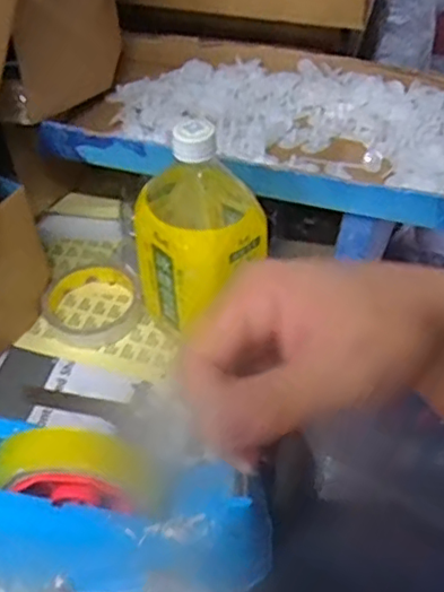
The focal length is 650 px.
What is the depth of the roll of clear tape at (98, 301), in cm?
59.3
